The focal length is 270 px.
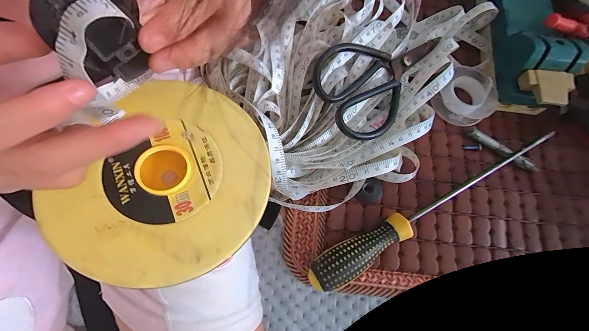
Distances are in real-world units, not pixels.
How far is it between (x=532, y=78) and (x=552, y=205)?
0.129m

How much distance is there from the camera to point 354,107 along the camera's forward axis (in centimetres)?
27.3

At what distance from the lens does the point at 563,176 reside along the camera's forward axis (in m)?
0.280

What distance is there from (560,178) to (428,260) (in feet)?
0.559

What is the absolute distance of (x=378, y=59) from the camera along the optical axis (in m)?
0.284

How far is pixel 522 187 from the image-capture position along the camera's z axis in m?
0.280

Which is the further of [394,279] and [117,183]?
[394,279]

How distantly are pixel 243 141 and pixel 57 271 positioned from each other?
0.663 feet

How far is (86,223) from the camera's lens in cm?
16.8

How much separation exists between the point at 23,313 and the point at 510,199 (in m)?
0.448

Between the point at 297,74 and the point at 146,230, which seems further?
the point at 297,74

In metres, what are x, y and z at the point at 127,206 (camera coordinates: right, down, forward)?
(-0.110, 0.027, 0.178)

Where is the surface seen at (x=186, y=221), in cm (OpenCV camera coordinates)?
(-7.2, 3.8, 18.1)

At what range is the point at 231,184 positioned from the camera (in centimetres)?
19.5

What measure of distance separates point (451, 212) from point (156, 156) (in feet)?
0.895

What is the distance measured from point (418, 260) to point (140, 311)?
0.766 ft

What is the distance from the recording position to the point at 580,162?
0.927ft

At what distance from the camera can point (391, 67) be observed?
0.285 m

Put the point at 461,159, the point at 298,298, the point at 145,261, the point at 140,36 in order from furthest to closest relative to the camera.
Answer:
1. the point at 461,159
2. the point at 298,298
3. the point at 145,261
4. the point at 140,36

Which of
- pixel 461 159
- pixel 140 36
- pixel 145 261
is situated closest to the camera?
pixel 140 36

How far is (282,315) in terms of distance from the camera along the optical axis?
24.5 cm

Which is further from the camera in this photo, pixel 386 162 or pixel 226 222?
pixel 386 162

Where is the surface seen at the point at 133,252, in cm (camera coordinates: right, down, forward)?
(-10.1, 5.4, 16.8)
